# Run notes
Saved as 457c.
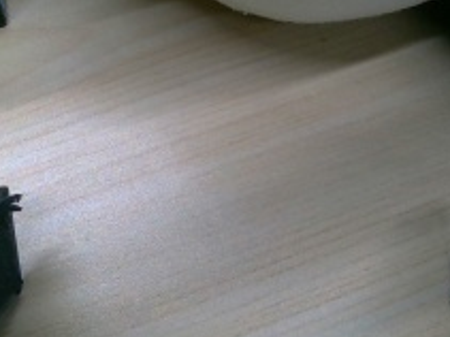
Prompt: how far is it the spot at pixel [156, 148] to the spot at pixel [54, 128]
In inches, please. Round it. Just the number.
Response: 1

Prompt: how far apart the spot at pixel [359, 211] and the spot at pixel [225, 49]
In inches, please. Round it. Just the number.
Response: 2

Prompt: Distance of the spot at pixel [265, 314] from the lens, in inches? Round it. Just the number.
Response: 4

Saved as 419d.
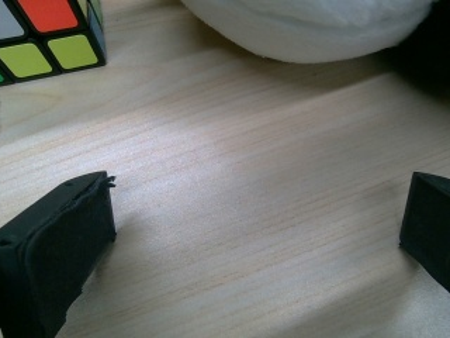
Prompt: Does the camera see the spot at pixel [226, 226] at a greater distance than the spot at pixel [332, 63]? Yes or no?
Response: no

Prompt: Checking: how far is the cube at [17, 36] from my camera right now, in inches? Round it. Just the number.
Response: 4

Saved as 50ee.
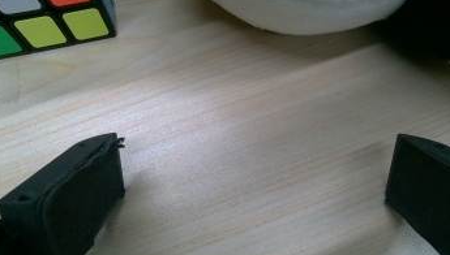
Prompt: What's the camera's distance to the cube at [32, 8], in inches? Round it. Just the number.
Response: 4

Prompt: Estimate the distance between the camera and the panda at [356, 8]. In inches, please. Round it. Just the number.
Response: 3

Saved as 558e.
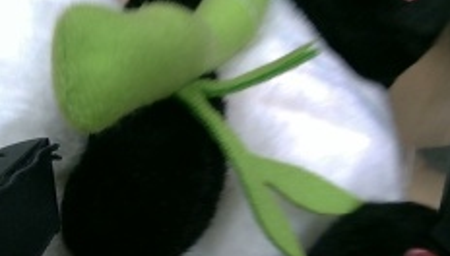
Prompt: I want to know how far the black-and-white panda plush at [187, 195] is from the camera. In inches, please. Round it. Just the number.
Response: 4

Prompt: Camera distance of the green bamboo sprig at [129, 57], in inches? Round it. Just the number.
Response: 3

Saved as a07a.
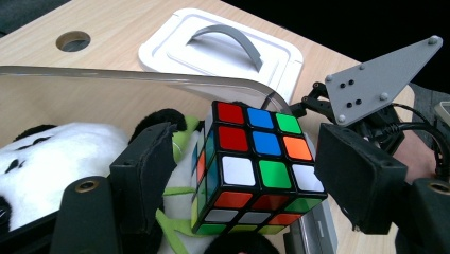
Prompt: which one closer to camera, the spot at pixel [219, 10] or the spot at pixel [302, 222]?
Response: spot at pixel [302, 222]

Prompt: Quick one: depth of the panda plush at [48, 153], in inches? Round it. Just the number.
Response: 5

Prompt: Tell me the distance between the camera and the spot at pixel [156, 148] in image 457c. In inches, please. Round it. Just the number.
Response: 4

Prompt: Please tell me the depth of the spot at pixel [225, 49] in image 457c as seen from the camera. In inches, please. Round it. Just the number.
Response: 5

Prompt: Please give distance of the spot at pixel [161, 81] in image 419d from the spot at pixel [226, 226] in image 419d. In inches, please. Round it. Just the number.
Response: 3

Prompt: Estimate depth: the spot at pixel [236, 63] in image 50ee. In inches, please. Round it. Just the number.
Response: 5

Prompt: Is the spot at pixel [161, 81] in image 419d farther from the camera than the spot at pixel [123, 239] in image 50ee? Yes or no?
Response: yes

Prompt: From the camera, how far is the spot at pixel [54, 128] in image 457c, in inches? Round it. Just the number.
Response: 4

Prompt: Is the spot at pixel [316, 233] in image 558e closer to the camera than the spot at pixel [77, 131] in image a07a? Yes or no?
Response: yes

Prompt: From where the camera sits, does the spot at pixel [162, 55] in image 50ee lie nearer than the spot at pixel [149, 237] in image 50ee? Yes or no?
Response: no

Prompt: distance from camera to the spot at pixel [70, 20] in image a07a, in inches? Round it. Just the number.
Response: 15

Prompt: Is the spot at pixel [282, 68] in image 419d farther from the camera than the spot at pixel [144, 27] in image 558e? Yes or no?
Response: yes

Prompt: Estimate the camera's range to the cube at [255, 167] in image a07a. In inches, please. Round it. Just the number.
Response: 4

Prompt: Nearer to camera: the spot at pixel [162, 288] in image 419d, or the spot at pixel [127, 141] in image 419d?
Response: spot at pixel [162, 288] in image 419d

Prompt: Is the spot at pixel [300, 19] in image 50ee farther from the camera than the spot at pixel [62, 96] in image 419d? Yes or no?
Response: no

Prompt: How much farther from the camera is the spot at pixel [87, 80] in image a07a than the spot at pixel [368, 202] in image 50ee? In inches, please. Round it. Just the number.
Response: 3

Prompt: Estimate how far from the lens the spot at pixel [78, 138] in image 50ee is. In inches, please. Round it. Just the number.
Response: 4

